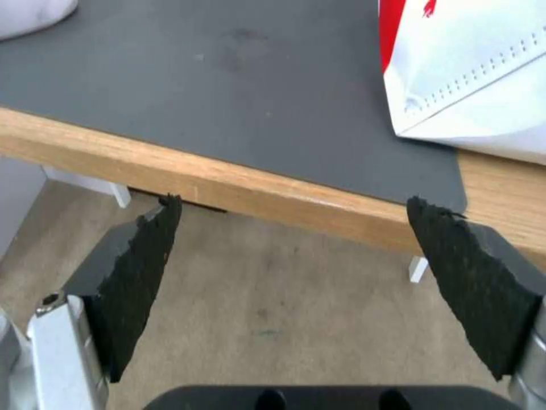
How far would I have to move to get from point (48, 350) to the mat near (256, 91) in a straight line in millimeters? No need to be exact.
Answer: 249mm.
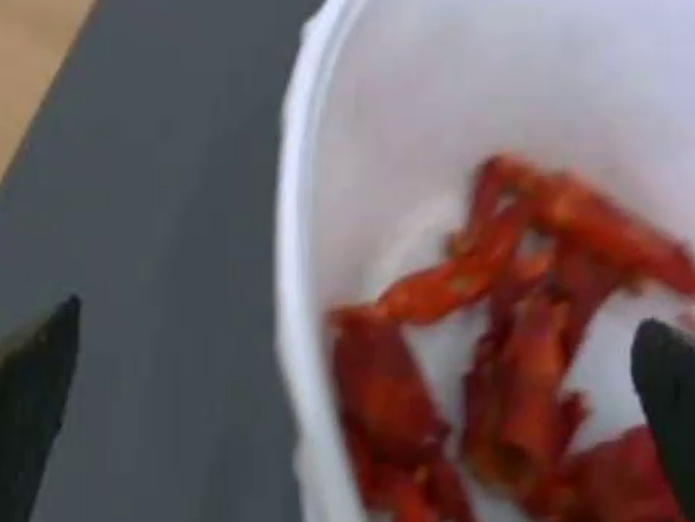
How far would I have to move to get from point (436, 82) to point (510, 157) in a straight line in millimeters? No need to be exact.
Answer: 44mm.
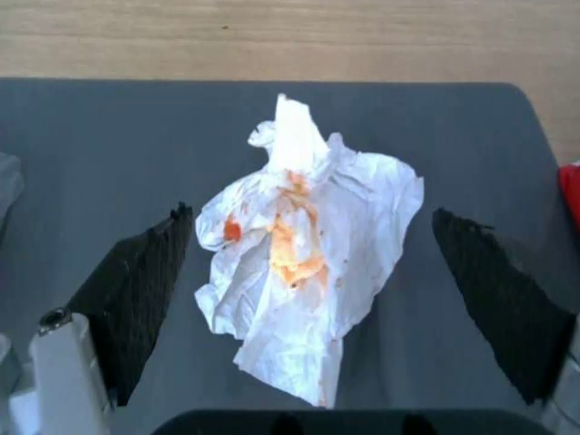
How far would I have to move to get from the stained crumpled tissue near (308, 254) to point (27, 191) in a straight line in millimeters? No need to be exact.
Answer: 129mm.
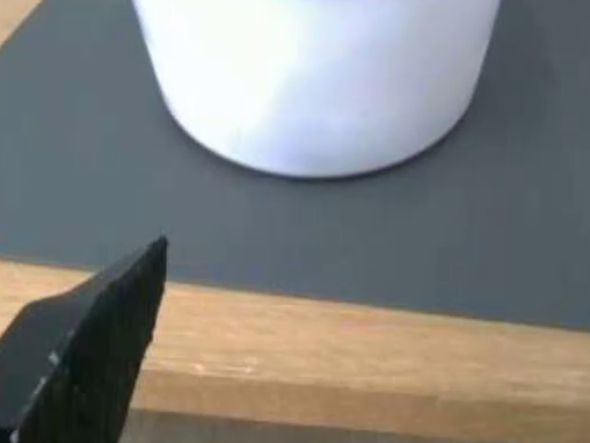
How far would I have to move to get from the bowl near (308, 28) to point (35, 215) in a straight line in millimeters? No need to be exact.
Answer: 153mm.
